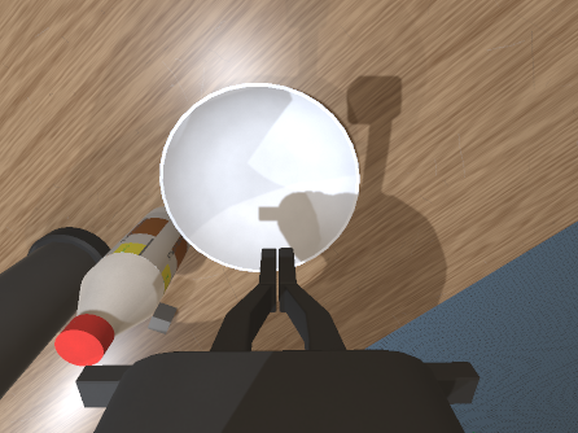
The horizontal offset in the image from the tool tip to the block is 0.136 meters left.
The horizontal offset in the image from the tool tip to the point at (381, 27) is 0.095 meters right.
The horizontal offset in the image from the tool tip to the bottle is 0.111 meters left.
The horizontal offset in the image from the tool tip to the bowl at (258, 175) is 0.020 meters left.
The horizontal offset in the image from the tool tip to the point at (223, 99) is 0.046 meters left.
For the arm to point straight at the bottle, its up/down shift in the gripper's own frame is 0.051 meters down.
